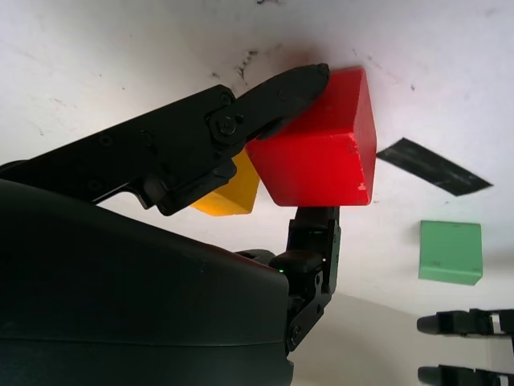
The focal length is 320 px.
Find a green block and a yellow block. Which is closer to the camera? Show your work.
Green block: pixel (450, 256), depth: about 27.4 cm
Yellow block: pixel (233, 199), depth: about 21.5 cm
Comparison: 21.5 < 27.4
Closer: yellow block
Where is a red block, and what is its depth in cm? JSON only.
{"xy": [341, 136], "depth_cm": 11.0}
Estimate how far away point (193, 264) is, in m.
0.067
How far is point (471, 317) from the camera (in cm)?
32.8
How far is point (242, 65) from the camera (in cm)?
16.8
